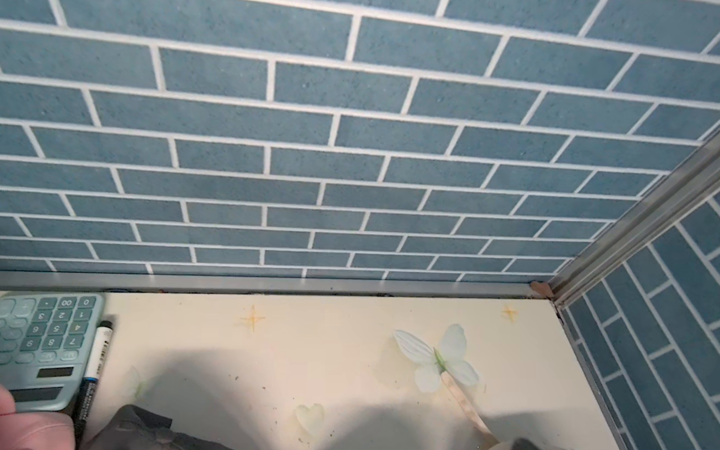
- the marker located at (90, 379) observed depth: 36 centimetres.
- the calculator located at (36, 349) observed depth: 36 centimetres.
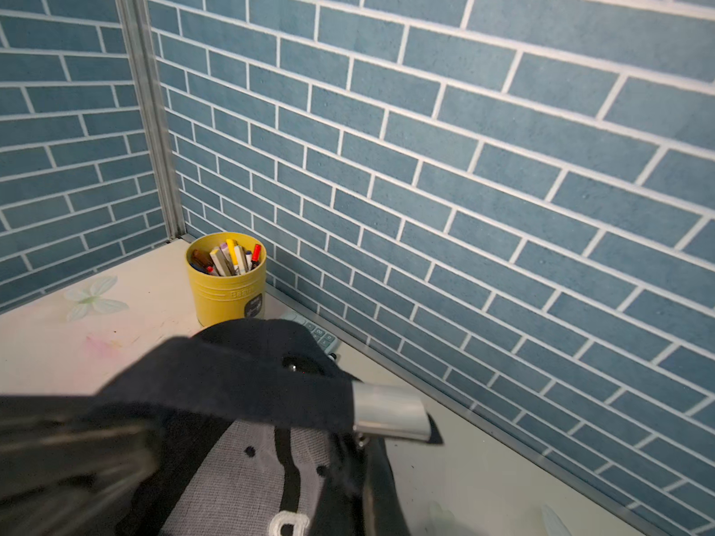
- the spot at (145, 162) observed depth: 65 centimetres.
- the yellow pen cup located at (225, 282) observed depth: 43 centimetres.
